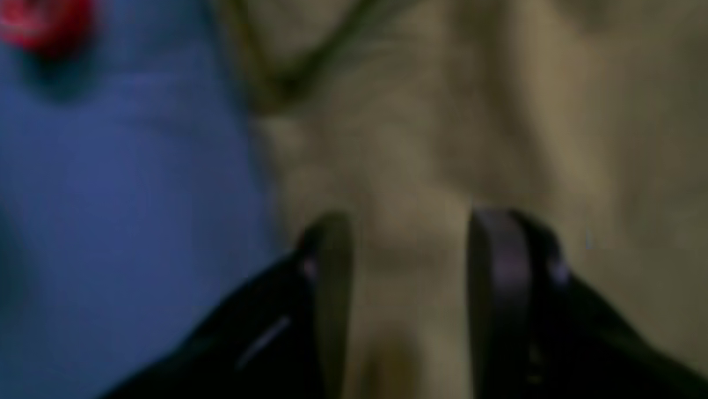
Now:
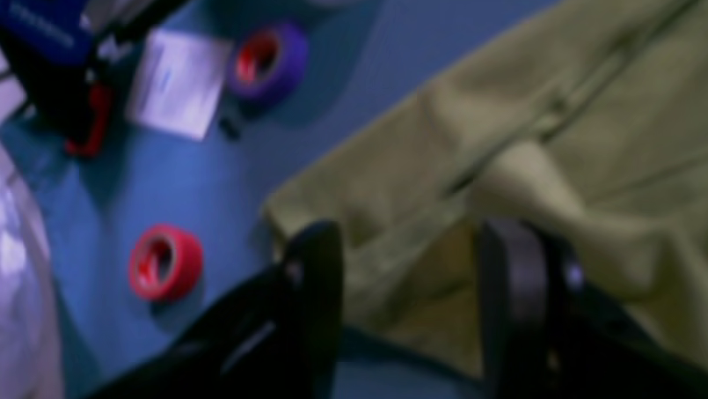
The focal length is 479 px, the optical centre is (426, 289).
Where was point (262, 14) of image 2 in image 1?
out of view
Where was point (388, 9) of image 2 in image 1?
out of view
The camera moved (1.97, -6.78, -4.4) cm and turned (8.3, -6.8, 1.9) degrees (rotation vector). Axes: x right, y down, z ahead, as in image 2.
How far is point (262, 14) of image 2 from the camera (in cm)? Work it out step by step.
Match in image 1: out of view, so can't triangulate
Estimated depth ≈ 30.9 cm
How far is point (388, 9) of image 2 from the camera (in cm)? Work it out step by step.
Match in image 1: out of view, so can't triangulate
Estimated depth ≈ 26.8 cm
